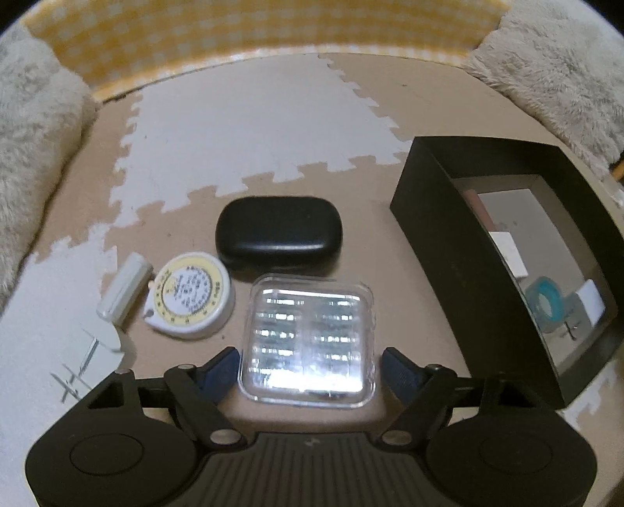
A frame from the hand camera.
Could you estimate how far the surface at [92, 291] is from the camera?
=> Along the camera's viewing axis, the surface at [92, 291] is 17.4 centimetres out.
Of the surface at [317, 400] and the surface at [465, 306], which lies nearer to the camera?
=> The nearer to the camera, of the surface at [317, 400] and the surface at [465, 306], is the surface at [317, 400].
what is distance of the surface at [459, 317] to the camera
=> By my estimate, the surface at [459, 317] is 16.6 centimetres from the camera.
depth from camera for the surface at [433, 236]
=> The range from the camera to the surface at [433, 236] is 17.2 centimetres.
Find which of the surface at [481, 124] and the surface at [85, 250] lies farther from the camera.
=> Comparing the surface at [481, 124] with the surface at [85, 250], the object at greater depth is the surface at [481, 124].
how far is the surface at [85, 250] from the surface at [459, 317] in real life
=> Between the surface at [459, 317] and the surface at [85, 250], the distance is 28.8 centimetres.
